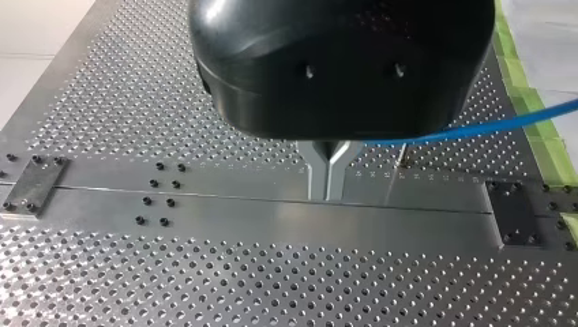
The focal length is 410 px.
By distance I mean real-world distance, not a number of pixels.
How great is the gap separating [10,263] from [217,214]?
242 mm

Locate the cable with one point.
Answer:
(479, 130)

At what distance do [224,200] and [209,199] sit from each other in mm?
20

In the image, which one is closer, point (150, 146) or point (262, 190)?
point (262, 190)

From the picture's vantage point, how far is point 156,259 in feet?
1.598

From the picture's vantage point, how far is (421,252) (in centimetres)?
49.8

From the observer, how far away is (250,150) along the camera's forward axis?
1.973 feet

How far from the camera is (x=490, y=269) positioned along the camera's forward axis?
1.597 ft

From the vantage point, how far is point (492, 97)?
684 millimetres

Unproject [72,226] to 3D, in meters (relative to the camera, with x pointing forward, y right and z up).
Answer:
(0.514, -0.273, -0.063)

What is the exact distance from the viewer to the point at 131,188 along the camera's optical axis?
0.554 metres

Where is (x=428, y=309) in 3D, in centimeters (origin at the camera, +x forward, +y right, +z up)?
(45.4, 14.7, -14.6)

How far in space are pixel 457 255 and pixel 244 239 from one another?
256mm

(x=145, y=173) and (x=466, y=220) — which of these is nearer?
(x=466, y=220)

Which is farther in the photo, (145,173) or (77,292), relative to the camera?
(145,173)

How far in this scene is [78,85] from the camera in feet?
2.258

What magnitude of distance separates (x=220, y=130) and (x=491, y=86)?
1.504ft

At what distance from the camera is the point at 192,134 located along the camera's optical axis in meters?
0.621
